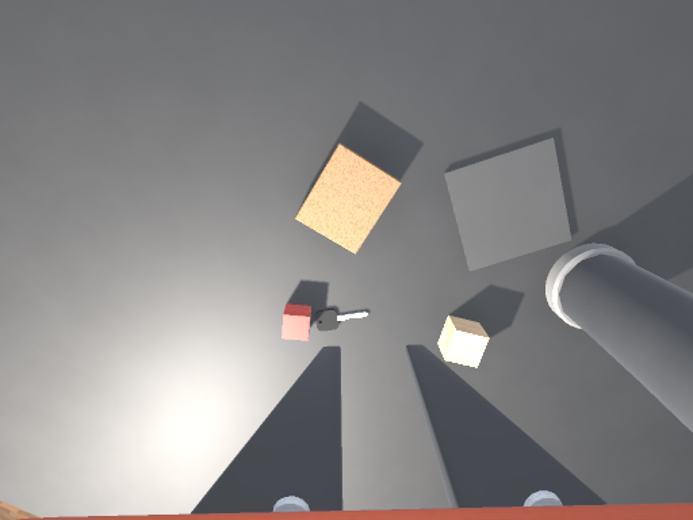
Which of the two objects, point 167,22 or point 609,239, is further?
point 609,239

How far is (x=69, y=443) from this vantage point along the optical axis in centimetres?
52.6

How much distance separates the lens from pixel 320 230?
42.6cm

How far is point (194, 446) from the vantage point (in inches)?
20.89

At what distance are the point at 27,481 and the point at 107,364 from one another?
0.20m

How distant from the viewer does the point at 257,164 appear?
0.43m

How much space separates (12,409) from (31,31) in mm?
404

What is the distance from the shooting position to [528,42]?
0.40 m

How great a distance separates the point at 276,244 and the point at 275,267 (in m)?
0.03

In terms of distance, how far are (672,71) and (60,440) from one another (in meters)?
0.75

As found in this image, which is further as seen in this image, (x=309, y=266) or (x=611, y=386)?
(x=611, y=386)

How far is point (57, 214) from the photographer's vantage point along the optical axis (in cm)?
44.2

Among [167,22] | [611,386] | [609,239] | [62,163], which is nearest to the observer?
[167,22]

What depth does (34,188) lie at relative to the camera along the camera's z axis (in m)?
0.43

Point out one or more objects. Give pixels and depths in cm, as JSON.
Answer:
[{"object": "cube", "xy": [297, 322], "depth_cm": 45.3}, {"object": "block", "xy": [463, 341], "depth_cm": 45.3}, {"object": "tile", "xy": [509, 205], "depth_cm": 44.0}, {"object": "key", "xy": [333, 318], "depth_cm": 47.8}, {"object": "box", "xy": [348, 198], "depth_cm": 41.7}]

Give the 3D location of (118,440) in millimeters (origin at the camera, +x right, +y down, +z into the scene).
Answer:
(-269, 213, 526)

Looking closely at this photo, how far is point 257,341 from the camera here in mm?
489

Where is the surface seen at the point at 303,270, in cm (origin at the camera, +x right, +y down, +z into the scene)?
(-4.4, 1.1, 46.5)
